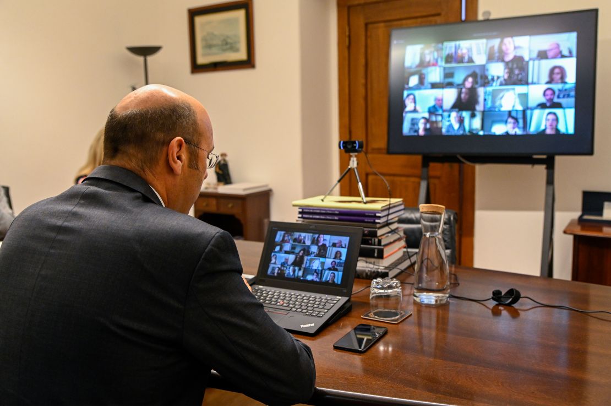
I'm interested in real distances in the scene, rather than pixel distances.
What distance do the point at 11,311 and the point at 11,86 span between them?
3943mm

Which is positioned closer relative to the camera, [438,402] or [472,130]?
[438,402]

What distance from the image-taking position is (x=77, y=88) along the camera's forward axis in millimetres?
4562

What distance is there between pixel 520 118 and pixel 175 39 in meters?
3.10

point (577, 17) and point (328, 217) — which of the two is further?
point (577, 17)

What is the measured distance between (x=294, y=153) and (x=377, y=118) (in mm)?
719

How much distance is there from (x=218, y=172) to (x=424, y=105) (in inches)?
77.1

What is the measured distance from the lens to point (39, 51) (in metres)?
4.32

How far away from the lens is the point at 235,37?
4.45 metres

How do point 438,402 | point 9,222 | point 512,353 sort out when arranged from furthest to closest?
point 9,222 → point 512,353 → point 438,402

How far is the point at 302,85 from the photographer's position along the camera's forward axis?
4.20m

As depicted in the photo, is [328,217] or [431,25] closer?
[328,217]

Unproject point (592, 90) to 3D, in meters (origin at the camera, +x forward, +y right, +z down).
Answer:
(2.82, 1.49, -0.59)

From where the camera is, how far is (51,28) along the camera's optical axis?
14.3 ft

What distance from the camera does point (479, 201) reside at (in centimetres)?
378

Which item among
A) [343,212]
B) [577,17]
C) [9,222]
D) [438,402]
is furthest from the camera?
[577,17]

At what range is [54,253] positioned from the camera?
3.14 ft

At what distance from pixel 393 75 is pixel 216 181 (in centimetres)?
198

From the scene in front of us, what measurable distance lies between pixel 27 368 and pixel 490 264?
3367 millimetres

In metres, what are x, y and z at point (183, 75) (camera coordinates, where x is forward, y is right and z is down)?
(4.80, -1.08, -1.13)

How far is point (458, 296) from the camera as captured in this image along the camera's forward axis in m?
1.57

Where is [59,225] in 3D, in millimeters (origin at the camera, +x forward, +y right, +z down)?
(986, -448, 41)

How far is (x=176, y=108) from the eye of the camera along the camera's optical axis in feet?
3.59
